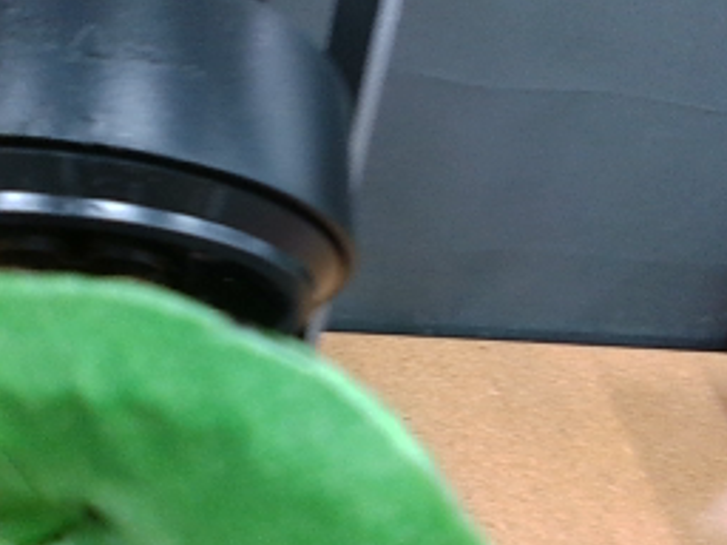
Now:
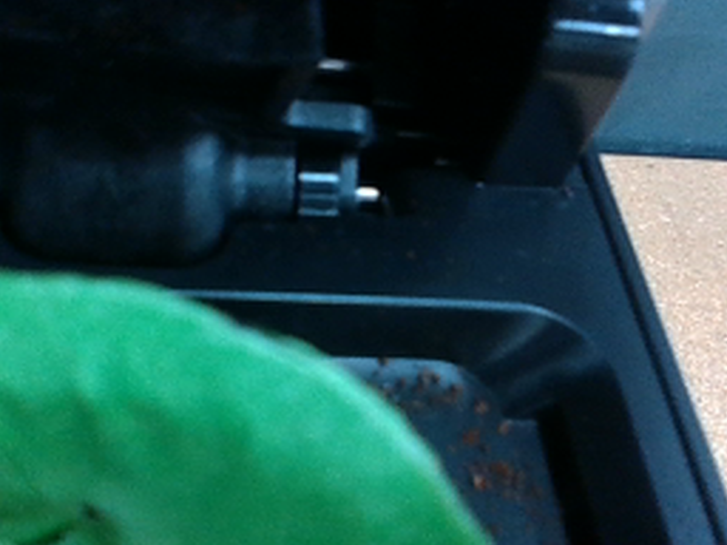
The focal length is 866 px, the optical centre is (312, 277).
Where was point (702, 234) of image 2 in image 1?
[522, 403]
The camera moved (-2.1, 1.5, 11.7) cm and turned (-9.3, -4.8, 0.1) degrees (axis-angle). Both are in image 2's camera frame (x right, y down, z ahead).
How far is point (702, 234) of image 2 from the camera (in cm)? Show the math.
Same point in image 1: (522, 403)
Lens distortion: small
With the camera's turn undone = (522, 403) rotated by (9.3, 4.8, -0.1) degrees = (598, 262)
Parallax in x = 598 - 702 = -104 px
Pixels from centre = 598 - 312 = 286 px
Depth = (focal length × move right - pixels from centre × move ahead) / parallax = (866 × (-2.1) - 286 × 11.7) / (-104) = (-1818.6 - 3346.2) / (-104) = -5164.8 / (-104) = 49.7 cm
